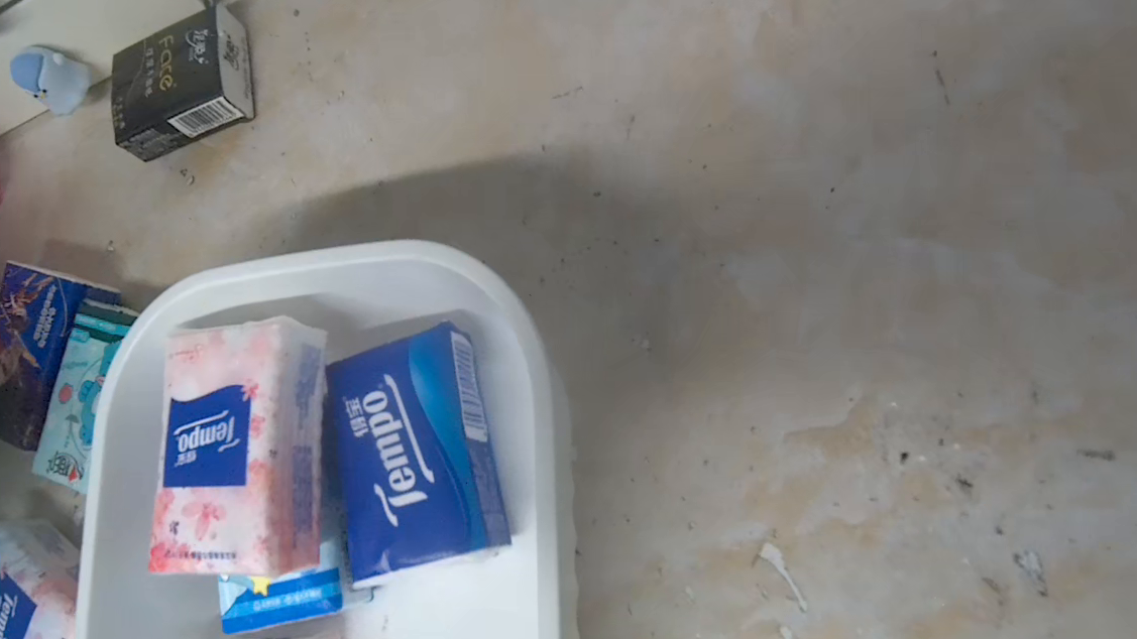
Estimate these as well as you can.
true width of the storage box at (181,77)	6.9 centimeters
